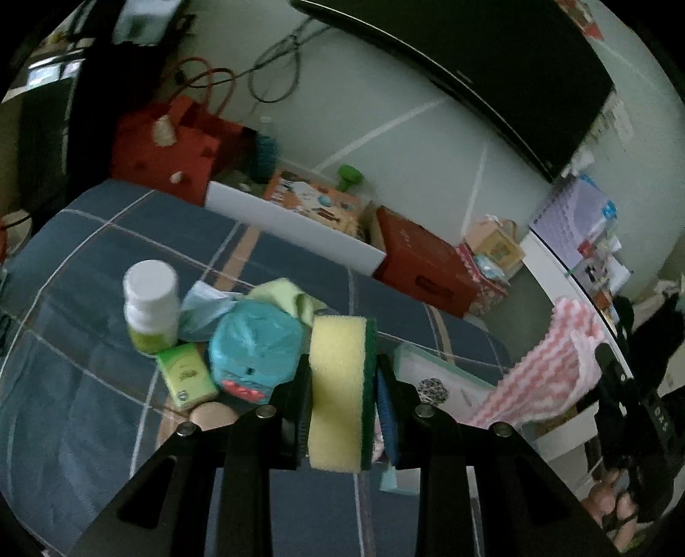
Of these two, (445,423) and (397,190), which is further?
(397,190)

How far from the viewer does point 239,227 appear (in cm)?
44.6

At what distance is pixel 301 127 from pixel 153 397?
2.394 feet

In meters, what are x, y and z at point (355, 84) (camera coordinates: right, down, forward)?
(0.041, -0.577, 0.554)

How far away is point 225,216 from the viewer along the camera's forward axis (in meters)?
0.485

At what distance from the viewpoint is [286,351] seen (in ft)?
0.749

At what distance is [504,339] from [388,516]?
1423mm

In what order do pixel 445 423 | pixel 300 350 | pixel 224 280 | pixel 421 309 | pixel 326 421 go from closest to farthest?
pixel 445 423
pixel 326 421
pixel 300 350
pixel 224 280
pixel 421 309

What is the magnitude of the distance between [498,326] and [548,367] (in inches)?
50.23

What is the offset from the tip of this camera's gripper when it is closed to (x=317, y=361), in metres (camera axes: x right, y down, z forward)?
(-0.010, -0.006, -0.019)

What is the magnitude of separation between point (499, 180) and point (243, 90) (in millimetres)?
856

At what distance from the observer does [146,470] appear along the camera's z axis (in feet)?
0.153

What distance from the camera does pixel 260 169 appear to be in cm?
64.5

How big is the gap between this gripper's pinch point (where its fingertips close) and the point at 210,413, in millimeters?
171

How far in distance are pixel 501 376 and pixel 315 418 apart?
61.7 centimetres

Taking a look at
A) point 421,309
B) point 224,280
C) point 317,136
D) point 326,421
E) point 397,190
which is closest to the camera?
point 326,421

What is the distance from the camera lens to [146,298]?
17.3cm

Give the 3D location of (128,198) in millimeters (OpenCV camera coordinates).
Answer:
(-387, -175, 339)

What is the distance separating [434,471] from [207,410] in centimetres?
23.4

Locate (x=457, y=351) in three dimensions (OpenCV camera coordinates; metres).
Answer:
(0.256, 0.123, 0.527)

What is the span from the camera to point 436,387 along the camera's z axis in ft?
1.138

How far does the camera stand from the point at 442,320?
58.5 cm

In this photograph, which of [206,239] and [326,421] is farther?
[206,239]

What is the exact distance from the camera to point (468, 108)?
50.6 cm

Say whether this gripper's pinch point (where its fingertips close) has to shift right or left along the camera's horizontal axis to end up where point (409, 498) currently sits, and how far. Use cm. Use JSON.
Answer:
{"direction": "right", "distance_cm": 8.7}

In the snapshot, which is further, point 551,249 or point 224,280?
point 551,249

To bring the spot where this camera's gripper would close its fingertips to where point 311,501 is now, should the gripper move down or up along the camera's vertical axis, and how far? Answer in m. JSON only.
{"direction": "down", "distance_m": 0.177}
